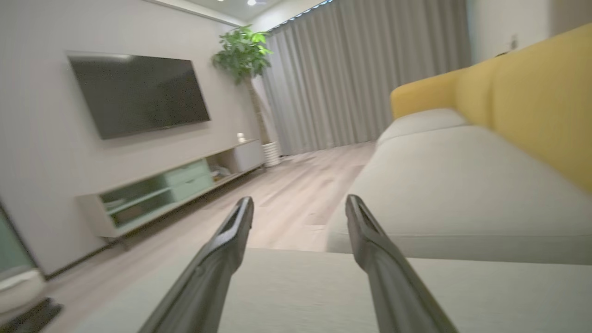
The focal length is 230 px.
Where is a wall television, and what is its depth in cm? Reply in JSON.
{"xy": [139, 93], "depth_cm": 209.4}
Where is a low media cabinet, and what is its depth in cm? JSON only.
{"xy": [175, 189], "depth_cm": 206.4}
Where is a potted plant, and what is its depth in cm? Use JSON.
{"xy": [243, 51], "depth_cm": 291.5}
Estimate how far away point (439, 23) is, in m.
2.683
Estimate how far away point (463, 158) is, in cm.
72.4
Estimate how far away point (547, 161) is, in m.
0.633
